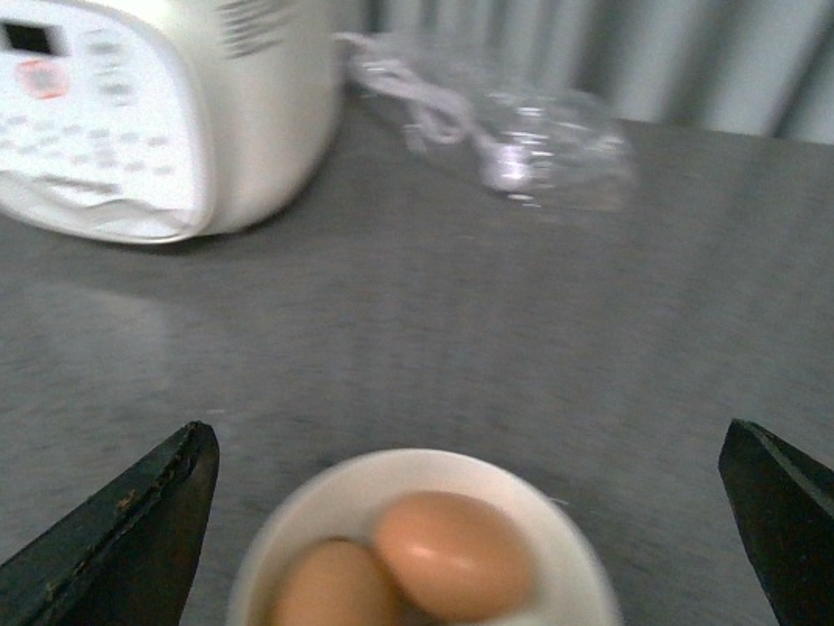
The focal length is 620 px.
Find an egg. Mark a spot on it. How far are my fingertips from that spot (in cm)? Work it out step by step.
Where the fingertips would meet: at (455, 440), depth ≈ 10.0 cm
Egg: at (459, 558), depth ≈ 20.8 cm
Forward = object depth - fingertip depth = 20.8 - 10.0 = 10.8 cm
Right of the fingertips ≈ 1.0 cm
Down from the fingertips ≈ 6.4 cm
Straight-line distance = √(forward² + right² + down²) = √(10.8² + 1.0² + 6.4²) = 12.6 cm
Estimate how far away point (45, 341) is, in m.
0.322
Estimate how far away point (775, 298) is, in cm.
38.4
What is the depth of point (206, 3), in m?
0.278
